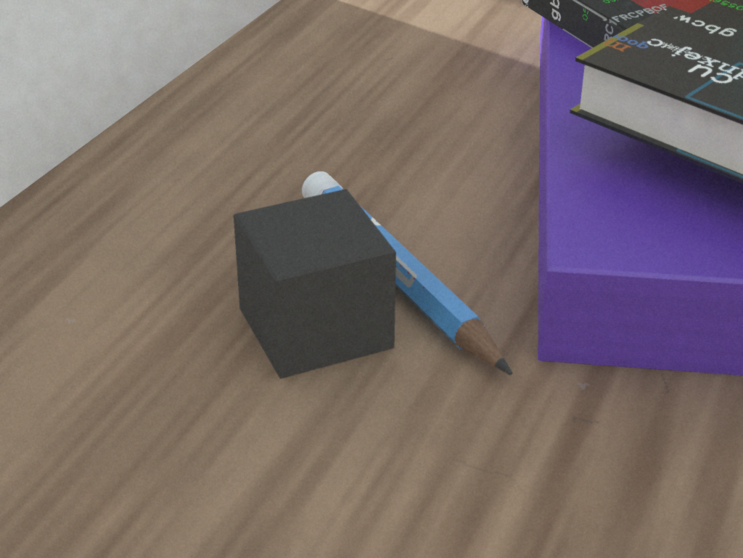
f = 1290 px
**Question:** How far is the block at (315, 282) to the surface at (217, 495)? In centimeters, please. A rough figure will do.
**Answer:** ~5cm

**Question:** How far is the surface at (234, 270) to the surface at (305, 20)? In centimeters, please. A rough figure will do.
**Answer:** ~15cm

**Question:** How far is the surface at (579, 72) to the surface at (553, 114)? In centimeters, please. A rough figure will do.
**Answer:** ~3cm

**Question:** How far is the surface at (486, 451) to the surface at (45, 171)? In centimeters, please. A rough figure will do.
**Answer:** ~16cm

